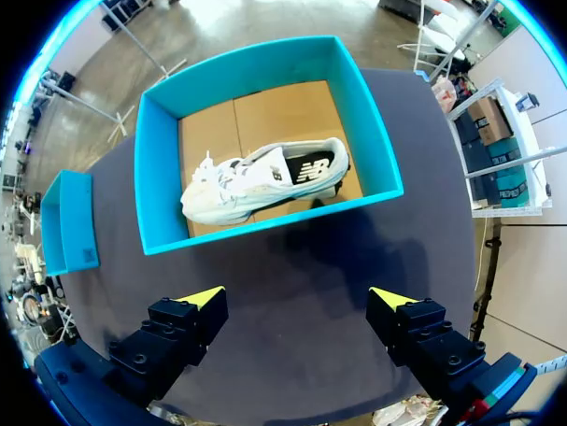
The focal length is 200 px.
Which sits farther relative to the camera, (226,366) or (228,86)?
(226,366)

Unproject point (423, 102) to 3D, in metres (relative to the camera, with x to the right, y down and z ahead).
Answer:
(0.352, -0.293, 0.351)

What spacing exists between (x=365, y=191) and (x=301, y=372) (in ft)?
1.402

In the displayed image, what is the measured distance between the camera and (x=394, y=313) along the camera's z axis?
0.225 feet

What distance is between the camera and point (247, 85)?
343 mm

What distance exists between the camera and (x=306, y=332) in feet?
1.154

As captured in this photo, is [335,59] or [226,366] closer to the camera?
[335,59]

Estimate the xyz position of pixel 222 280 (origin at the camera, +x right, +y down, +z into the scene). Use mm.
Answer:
(-124, 135, 368)

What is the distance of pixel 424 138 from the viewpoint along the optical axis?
1.142 feet

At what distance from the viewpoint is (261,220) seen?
1.197 ft

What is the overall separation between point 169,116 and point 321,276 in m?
0.470

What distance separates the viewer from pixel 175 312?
0.215 feet

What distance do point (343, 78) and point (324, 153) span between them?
0.483 ft

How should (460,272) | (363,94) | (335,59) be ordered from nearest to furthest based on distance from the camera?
(363,94) < (335,59) < (460,272)

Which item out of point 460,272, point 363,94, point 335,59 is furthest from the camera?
point 460,272

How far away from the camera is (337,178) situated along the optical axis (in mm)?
273

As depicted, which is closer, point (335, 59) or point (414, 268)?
point (335, 59)

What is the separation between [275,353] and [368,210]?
366mm

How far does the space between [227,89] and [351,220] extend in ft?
1.200

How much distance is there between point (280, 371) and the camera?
35.1 centimetres

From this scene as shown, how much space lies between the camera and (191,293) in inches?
14.70

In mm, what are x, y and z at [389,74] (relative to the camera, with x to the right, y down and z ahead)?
(262, -364, 360)

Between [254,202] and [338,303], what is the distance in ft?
0.834
